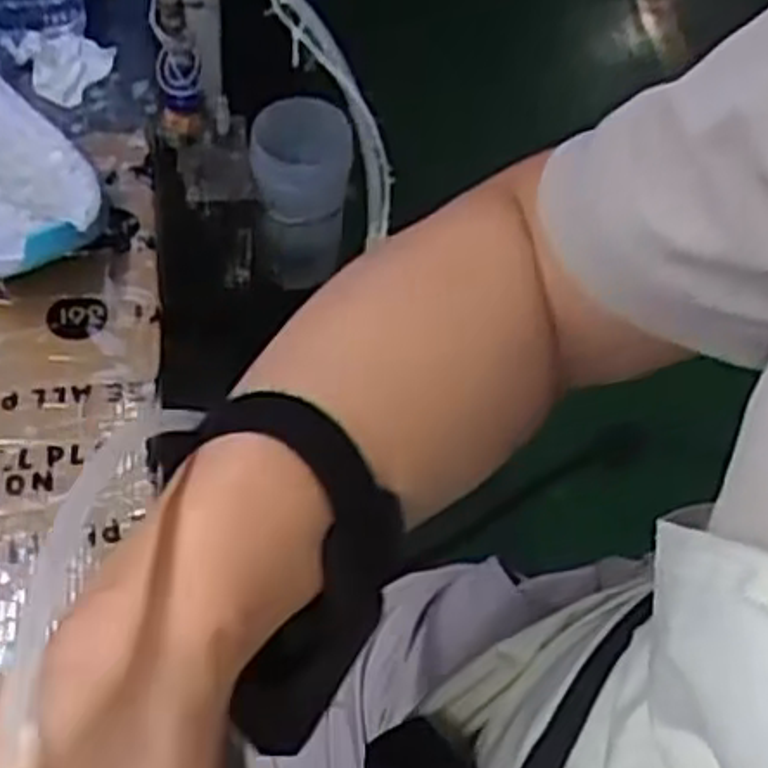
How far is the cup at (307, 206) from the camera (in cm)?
81.6
